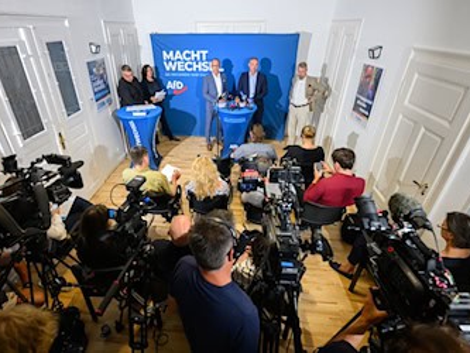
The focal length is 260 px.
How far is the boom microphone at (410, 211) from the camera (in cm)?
152.1
